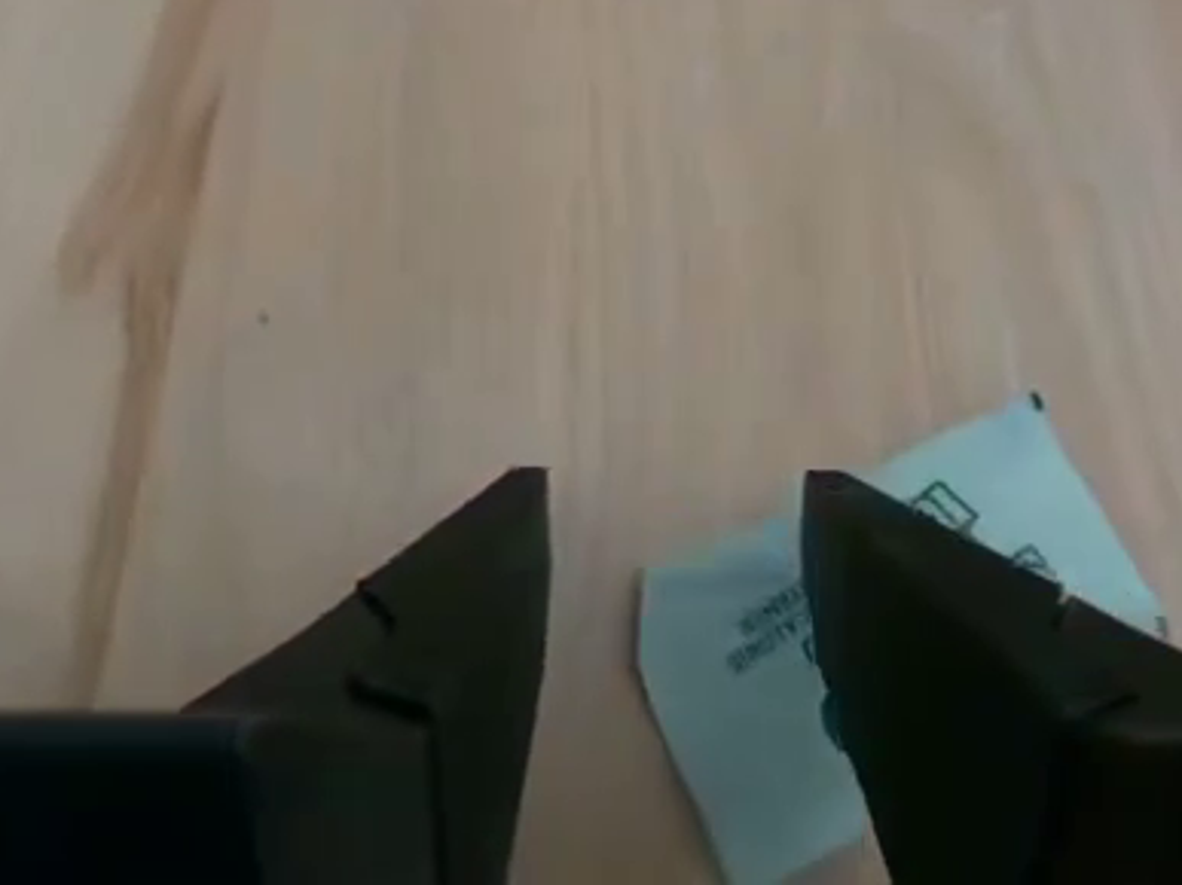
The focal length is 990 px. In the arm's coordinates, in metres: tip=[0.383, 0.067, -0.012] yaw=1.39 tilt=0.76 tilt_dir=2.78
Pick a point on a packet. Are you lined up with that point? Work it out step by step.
Packet: at (746, 718)
Spot straight below the gripper: (666, 504)
Offset right in the image ≈ 0.008 m
Offset up in the image ≈ -0.023 m
Image right, in the arm's axes = (cos(yaw), sin(yaw)) = (cos(1.39), sin(1.39)) = (0.180, 0.984)
Image up, in the arm's axes = (-sin(yaw), cos(yaw)) = (-0.984, 0.180)
Move = offset right × image right + offset up × image up = 0.008 × (0.180, 0.984) + (-0.023) × (-0.984, 0.180) = (0.024, 0.004) m
Goal = tip + move = (0.383, 0.067) + (0.024, 0.004) = (0.407, 0.071) m
Length of the move = √(0.024² + 0.004²) = 0.024 m
Lined up (within 0.02 m)? 0.024 ≥ 0.02, so no
